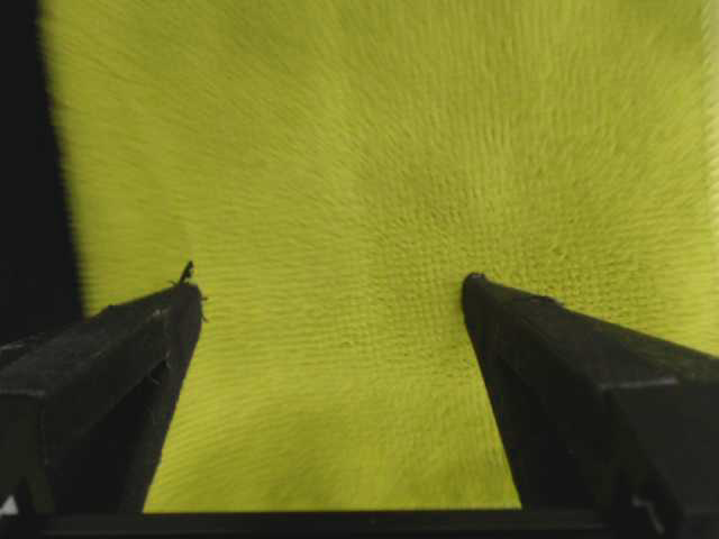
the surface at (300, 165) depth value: 17.3 cm.
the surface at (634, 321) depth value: 16.7 cm.
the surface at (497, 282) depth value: 15.5 cm.
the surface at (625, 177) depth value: 16.3 cm.
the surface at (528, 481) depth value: 12.9 cm.
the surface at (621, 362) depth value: 10.4 cm.
